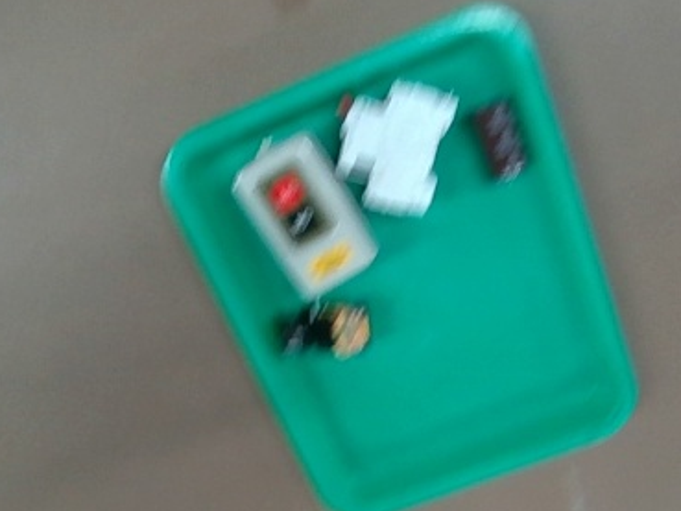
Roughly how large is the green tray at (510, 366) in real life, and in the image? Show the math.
Actual span ≈ 33.1 cm
Edge pixels: (328, 70), (506, 473)
Apparent span = √((506 − 328)² + (473 − 70)²) = 441 px
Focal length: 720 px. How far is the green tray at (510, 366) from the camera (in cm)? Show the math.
Depth = focal length × actual span / apparent span = 720 × 33.1 / 441 = 54.0 cm
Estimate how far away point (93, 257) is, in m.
0.530
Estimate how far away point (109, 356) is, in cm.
56.0
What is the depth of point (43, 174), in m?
0.507
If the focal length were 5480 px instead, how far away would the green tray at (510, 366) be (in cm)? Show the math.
Depth = focal length × actual span / apparent span = 5480 × 33.1 / 441 = 411.3 cm
